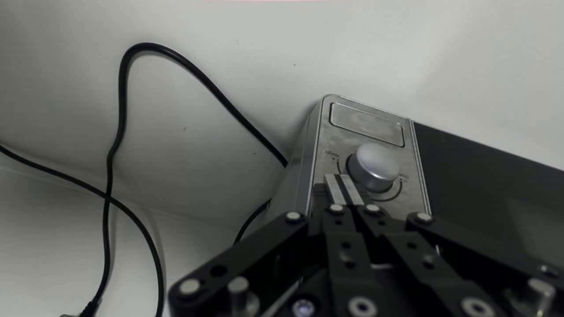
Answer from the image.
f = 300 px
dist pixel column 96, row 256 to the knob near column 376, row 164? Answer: 0.402 m
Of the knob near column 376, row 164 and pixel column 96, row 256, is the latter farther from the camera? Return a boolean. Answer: True
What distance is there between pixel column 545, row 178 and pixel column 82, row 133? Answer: 0.473 m
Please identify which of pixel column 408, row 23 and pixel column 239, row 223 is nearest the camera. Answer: Pixel column 408, row 23
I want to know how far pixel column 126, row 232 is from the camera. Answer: 0.438 m
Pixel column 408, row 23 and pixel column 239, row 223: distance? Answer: 0.351 m
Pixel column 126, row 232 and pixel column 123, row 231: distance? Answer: 0.004 m
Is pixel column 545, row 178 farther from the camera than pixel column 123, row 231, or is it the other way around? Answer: Pixel column 123, row 231
